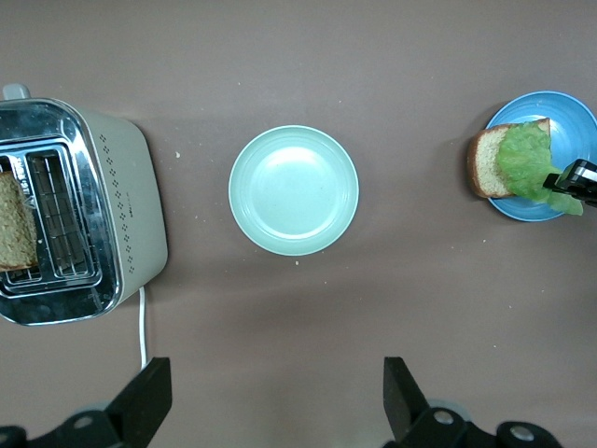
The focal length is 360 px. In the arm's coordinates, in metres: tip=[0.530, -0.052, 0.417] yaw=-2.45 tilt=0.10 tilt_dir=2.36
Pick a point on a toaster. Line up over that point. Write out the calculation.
Toaster: at (79, 162)
Spot straight below the gripper: (292, 217)
Error right in the picture ≈ -0.222 m
Error up in the picture ≈ 0.092 m
Picture right, in the arm's axes = (cos(yaw), sin(yaw)) = (cos(-2.45), sin(-2.45)) = (-0.770, -0.638)
Picture up, in the arm's axes = (-sin(yaw), cos(yaw)) = (0.638, -0.770)
Move = error right × picture right + error up × picture up = -0.222 × (-0.770, -0.638) + 0.092 × (0.638, -0.770) = (0.230, 0.071) m
Goal = tip + move = (0.530, -0.052) + (0.230, 0.071) = (0.760, 0.019) m
Length of the move = √(0.230² + 0.071²) = 0.241 m
Lined up before moving (within 0.02 m)? 0.241 ≥ 0.02, so no
